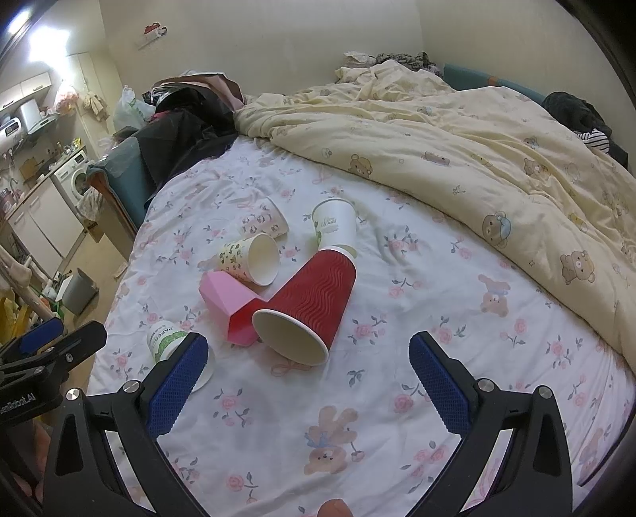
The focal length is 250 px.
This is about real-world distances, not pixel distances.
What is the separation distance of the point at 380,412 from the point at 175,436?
23.5cm

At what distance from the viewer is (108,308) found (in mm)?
1025

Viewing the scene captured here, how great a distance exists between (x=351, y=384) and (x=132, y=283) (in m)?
0.41

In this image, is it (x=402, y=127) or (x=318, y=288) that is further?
(x=402, y=127)

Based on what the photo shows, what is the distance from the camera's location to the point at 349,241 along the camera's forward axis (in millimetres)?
322

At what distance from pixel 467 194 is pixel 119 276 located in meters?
1.67

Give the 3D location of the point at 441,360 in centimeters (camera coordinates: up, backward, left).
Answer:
(-3.8, -8.2, -5.4)

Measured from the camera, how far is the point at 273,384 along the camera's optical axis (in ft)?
0.82

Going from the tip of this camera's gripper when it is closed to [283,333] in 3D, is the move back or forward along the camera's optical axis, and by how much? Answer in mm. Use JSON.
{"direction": "forward", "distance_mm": 109}

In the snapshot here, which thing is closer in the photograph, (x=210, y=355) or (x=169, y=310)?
(x=210, y=355)

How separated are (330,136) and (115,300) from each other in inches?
22.19

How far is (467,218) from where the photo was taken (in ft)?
1.03

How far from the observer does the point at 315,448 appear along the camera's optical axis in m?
0.19

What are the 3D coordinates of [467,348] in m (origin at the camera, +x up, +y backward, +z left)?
(-0.095, -0.222, -0.181)

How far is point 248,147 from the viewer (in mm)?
741

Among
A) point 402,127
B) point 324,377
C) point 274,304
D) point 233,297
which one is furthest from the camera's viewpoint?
point 402,127

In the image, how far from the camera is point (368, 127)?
1.567 ft

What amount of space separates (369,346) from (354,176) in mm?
361

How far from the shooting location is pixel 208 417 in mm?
225

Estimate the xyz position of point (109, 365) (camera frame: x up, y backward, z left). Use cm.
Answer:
(-15.5, -26.0, 30.6)

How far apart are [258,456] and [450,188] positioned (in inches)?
17.40

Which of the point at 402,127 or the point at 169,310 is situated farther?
the point at 402,127

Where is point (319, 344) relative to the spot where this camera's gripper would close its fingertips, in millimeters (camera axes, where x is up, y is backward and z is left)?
(-35, -83, -9)

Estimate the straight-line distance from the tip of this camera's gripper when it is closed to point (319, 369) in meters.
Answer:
0.15

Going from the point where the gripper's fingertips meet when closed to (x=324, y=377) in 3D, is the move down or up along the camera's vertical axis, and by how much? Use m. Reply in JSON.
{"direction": "down", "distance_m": 0.085}

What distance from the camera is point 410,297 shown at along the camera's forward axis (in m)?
0.29

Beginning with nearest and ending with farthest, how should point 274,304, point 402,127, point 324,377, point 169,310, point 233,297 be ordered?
point 274,304
point 324,377
point 233,297
point 169,310
point 402,127
